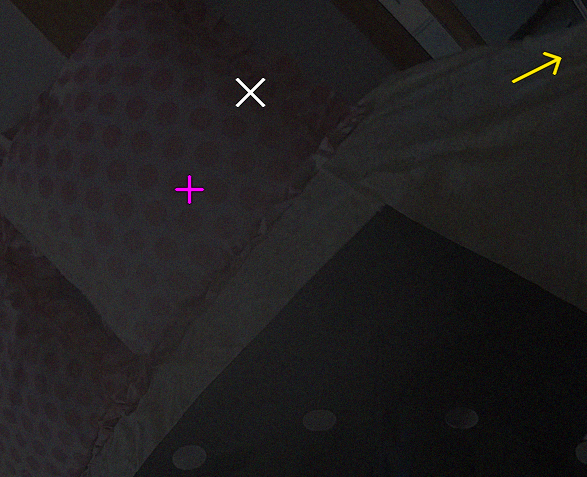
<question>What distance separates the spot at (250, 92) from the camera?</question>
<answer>Roughly 18.8 inches.</answer>
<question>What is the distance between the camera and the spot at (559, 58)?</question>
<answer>The depth is 8.0 inches.</answer>
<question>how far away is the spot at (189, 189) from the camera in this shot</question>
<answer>Somewhere near 18.1 inches.</answer>
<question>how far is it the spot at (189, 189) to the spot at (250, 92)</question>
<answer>~5.3 inches</answer>
